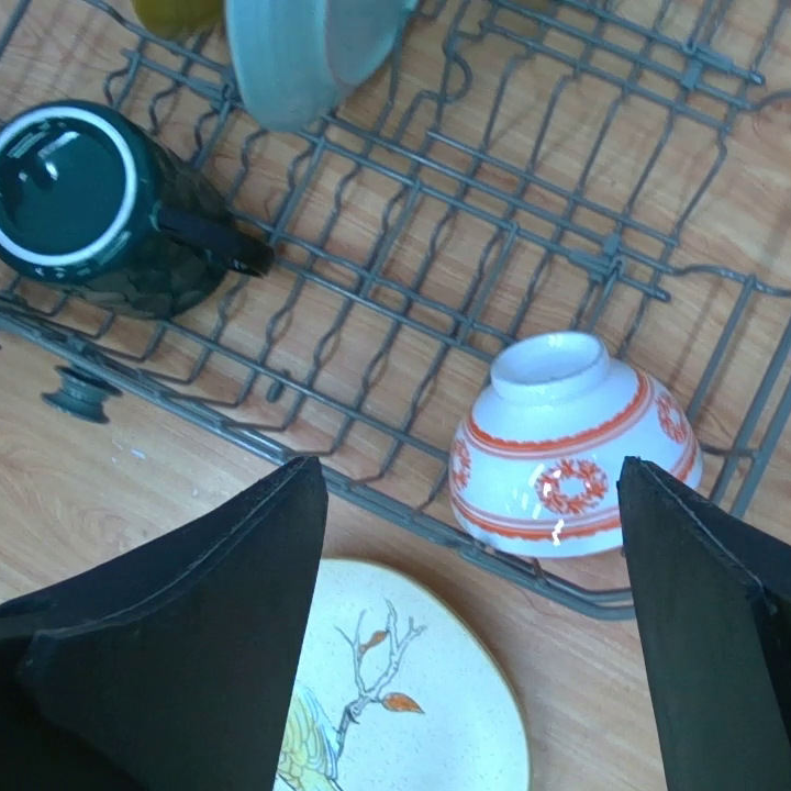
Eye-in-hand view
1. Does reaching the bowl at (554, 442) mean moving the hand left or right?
right
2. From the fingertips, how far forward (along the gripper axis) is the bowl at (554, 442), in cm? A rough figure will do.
about 8 centimeters
